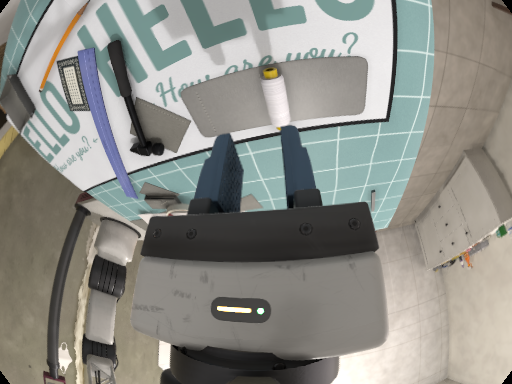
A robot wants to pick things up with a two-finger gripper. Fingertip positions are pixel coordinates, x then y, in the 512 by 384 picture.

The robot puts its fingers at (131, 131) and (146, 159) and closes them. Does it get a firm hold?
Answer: Yes

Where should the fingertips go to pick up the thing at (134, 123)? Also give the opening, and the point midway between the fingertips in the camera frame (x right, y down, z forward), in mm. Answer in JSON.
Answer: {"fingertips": [[121, 102], [142, 100]], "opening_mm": 32, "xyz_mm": [-147, -107, 171]}

